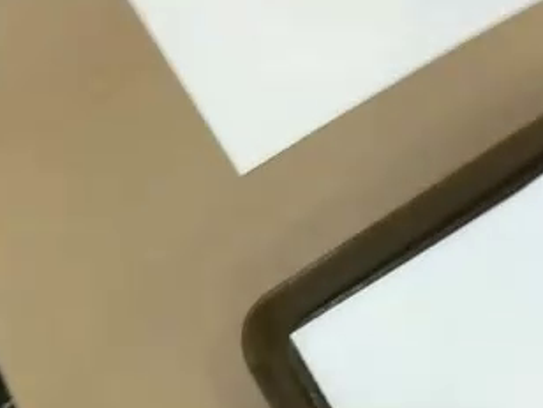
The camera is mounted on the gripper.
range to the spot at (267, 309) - 364 mm
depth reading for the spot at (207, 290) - 401 mm
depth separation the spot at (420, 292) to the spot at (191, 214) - 57 mm
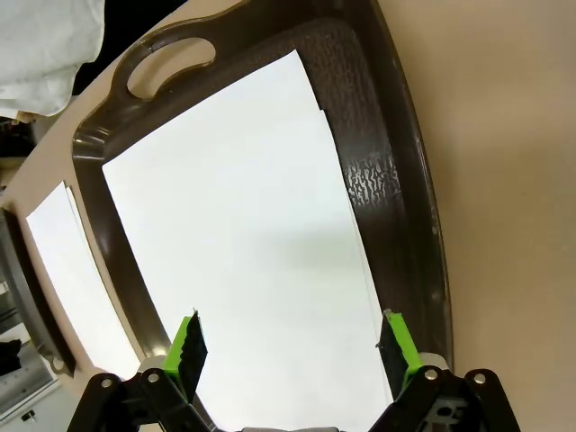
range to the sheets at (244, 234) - 211 mm
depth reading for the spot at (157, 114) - 216 mm
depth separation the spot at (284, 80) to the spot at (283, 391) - 78 mm
